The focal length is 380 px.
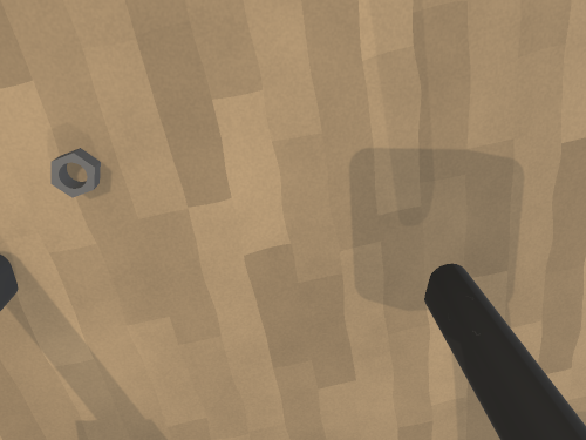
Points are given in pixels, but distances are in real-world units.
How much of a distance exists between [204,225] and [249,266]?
18 millimetres

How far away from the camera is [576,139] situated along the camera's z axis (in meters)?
0.110

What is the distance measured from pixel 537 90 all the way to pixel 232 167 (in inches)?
3.13

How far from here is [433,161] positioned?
10.4cm

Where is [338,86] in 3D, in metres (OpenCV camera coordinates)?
(0.010, -0.032, 0.091)

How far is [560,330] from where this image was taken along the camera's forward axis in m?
0.139

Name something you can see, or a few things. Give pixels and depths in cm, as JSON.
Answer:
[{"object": "nut", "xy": [70, 183], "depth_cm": 8.5}]

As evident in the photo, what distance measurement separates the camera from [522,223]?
11.8cm

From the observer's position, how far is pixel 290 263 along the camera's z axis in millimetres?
109

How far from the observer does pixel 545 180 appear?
0.114 metres

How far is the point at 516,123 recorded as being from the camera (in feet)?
0.343

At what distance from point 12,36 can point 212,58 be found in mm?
43

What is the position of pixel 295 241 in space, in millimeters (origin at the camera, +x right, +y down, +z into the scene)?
(0, 6, 106)

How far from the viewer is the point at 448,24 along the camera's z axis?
0.296 ft
